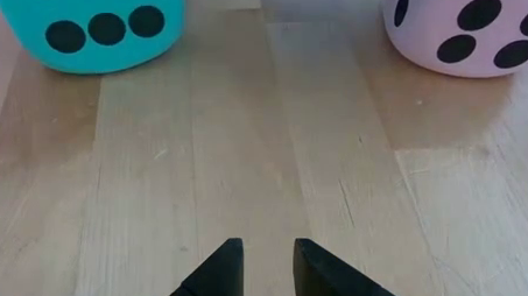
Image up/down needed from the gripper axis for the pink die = Up.
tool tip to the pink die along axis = 9.1 centimetres.
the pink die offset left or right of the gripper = Right 10.3 centimetres.
